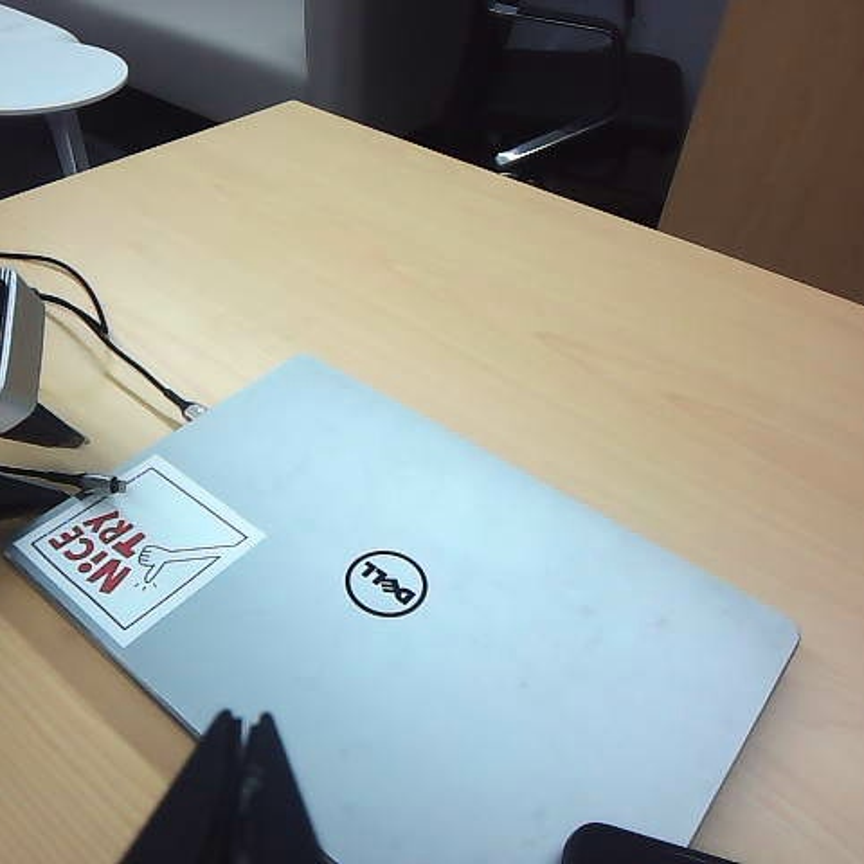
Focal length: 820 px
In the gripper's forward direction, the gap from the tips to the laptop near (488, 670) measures 20 centimeters.
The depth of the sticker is 41 centimeters.
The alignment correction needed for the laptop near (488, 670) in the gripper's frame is 8 centimeters right and 20 centimeters down.
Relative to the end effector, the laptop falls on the right.
